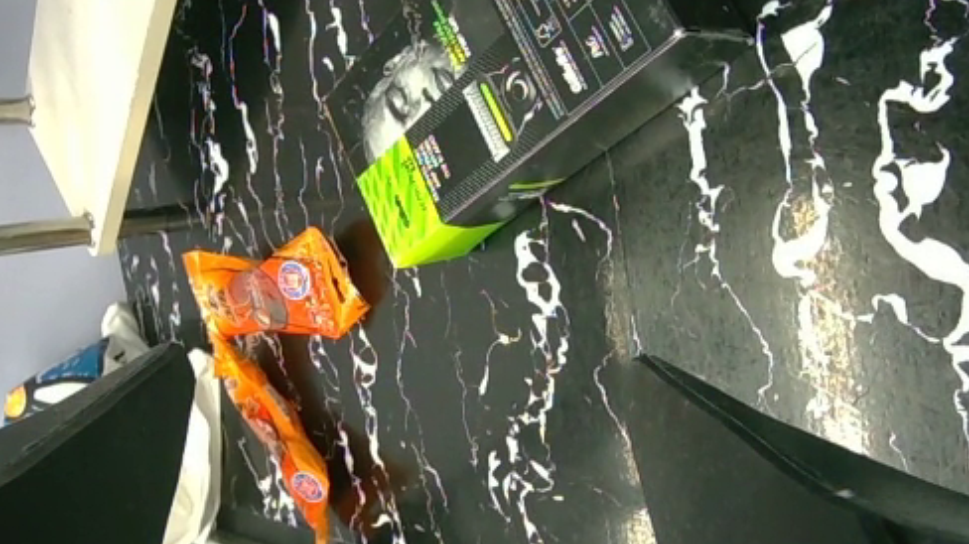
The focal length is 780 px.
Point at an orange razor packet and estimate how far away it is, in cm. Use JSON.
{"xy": [267, 409], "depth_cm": 56.7}
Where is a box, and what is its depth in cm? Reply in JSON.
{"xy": [574, 12], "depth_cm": 28.6}
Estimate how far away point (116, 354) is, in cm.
71.8
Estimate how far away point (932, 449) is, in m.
0.269
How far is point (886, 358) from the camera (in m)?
0.275
